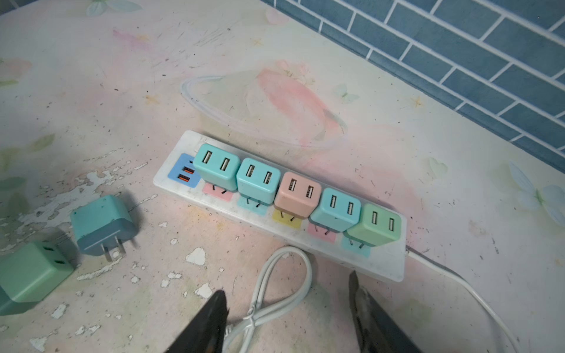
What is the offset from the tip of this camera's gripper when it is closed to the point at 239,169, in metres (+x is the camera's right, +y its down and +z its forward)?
(-0.046, -0.064, 0.099)

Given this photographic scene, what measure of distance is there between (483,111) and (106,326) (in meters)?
0.68

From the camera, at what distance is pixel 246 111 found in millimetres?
322

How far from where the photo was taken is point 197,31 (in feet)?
1.24

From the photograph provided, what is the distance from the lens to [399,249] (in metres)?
0.23

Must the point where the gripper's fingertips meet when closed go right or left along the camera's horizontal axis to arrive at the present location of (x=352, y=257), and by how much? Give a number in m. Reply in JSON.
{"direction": "right", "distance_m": 0.075}

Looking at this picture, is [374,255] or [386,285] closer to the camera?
[374,255]

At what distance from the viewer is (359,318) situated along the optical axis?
0.08 metres

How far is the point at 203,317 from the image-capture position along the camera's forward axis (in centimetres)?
7.4

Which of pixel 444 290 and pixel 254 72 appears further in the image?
pixel 254 72

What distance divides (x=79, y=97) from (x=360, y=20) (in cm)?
51.1

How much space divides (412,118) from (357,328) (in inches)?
15.61

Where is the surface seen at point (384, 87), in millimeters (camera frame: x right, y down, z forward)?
(196, -183, 399)

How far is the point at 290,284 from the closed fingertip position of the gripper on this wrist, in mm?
149

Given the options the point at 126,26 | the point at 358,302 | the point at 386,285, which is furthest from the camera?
the point at 126,26

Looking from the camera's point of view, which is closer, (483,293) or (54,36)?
(483,293)

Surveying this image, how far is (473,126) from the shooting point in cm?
39.5

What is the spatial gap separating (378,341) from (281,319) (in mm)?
178

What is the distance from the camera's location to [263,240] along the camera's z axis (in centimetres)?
24.6

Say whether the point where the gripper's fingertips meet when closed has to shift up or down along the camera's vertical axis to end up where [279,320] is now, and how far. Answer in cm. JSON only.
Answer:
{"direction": "down", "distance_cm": 8.8}

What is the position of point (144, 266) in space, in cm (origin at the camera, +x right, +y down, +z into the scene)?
(-15.7, 8.4, 21.7)

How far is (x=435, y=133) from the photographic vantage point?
369 mm

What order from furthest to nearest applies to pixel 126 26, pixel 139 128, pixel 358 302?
pixel 126 26 → pixel 139 128 → pixel 358 302

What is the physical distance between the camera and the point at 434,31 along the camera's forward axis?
36.3 centimetres

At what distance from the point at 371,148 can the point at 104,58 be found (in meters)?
0.46

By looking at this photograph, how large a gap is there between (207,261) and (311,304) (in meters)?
0.13

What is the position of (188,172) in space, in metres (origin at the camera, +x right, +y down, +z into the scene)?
(-0.116, -0.013, 0.233)
